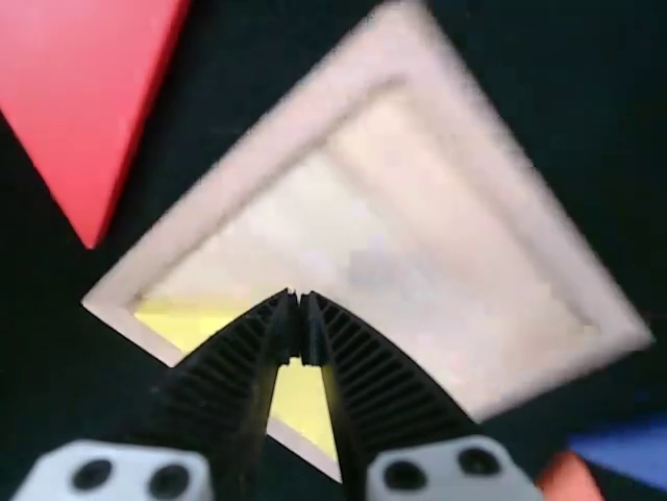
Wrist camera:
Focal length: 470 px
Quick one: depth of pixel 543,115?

123 millimeters

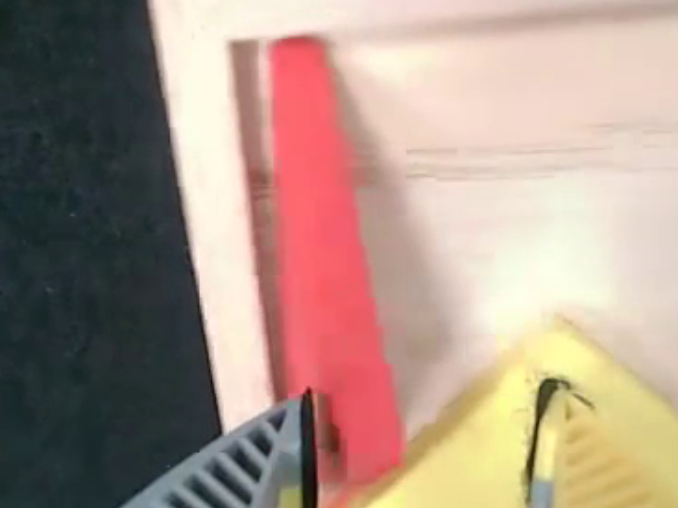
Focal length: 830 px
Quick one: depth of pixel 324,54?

127 millimeters

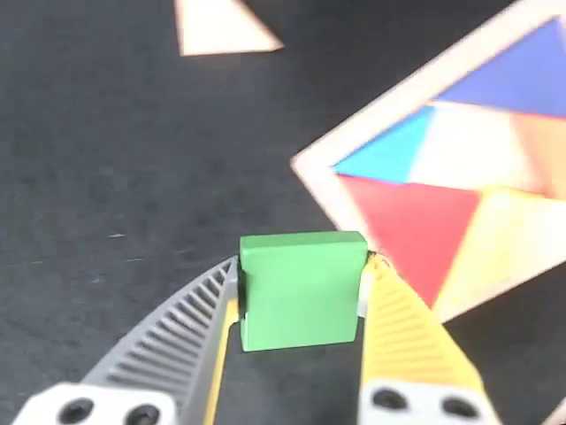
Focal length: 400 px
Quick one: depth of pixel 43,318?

220 millimeters

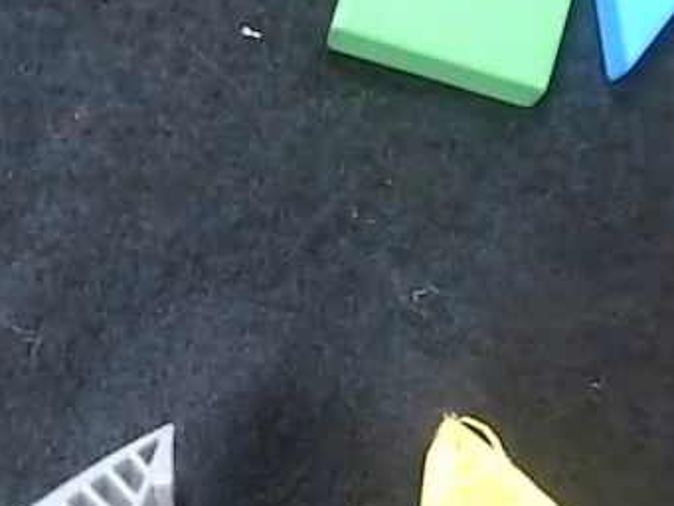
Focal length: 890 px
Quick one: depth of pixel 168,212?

152 millimeters

